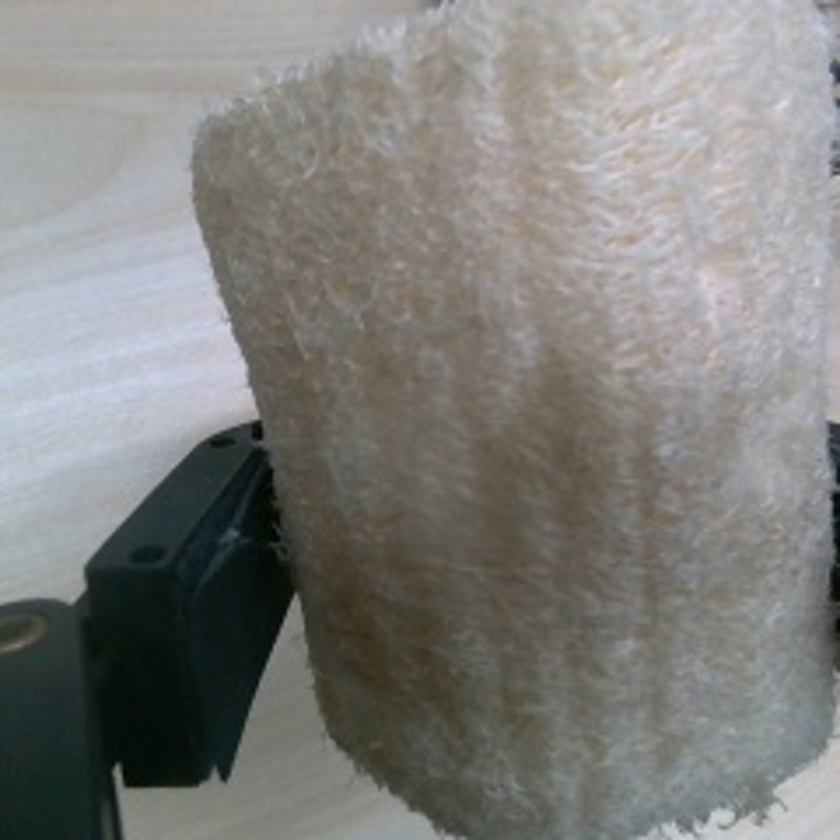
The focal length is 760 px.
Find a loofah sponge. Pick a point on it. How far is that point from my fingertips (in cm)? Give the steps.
Where the fingertips would meet: at (530, 470), depth ≈ 11.4 cm
Loofah sponge: at (512, 194), depth ≈ 5.7 cm
Ahead = object depth - fingertip depth = 5.7 - 11.4 = -5.7 cm
Right of the fingertips ≈ -0.6 cm
Down from the fingertips ≈ -2.4 cm
Distance = √(ahead² + right² + down²) = √((-5.7)² + (-0.6)² + (-2.4)²) = 6.2 cm
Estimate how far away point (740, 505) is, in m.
0.066
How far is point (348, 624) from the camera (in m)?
0.075
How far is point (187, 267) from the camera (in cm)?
18.5
